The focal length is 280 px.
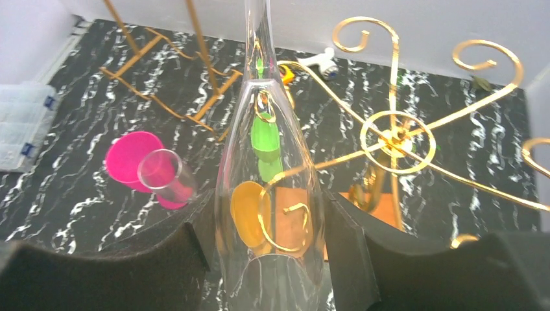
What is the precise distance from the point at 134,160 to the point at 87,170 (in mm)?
213

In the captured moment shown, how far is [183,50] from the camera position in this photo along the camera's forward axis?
714 mm

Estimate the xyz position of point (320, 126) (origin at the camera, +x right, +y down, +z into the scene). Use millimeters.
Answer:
(96, -68, 605)

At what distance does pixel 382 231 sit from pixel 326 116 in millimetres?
548

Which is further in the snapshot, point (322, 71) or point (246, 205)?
point (322, 71)

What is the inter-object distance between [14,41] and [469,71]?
1.085 metres

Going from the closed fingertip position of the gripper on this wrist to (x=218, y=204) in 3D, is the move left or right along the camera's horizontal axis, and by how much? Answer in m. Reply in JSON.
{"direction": "left", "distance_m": 0.023}

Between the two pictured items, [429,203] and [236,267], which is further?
[429,203]

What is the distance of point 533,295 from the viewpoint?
0.032m

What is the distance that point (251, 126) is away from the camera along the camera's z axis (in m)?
0.108

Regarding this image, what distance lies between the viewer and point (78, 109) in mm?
652

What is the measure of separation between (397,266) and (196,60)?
0.729 metres

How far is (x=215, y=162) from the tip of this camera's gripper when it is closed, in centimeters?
44.7

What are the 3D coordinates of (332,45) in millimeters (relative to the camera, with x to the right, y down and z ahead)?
(136, -269, 670)

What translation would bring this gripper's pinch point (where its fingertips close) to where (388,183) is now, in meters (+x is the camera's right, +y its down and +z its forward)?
(0.219, 0.029, 0.391)

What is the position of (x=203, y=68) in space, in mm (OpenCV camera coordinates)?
(-175, -221, 687)

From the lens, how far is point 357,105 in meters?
0.623

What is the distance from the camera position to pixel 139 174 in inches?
13.49

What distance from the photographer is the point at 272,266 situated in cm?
11.9

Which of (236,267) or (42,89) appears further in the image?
(42,89)

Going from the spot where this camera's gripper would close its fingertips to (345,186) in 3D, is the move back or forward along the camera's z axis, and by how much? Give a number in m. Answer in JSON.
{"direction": "forward", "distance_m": 0.397}

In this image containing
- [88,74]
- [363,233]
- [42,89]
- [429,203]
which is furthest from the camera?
[88,74]

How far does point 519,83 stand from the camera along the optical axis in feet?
2.038

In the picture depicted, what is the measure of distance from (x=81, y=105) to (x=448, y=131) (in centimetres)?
82.7

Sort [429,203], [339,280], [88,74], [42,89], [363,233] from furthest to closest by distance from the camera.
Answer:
1. [88,74]
2. [42,89]
3. [429,203]
4. [339,280]
5. [363,233]

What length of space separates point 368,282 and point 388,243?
0.039ft

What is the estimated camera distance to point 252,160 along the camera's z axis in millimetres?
112
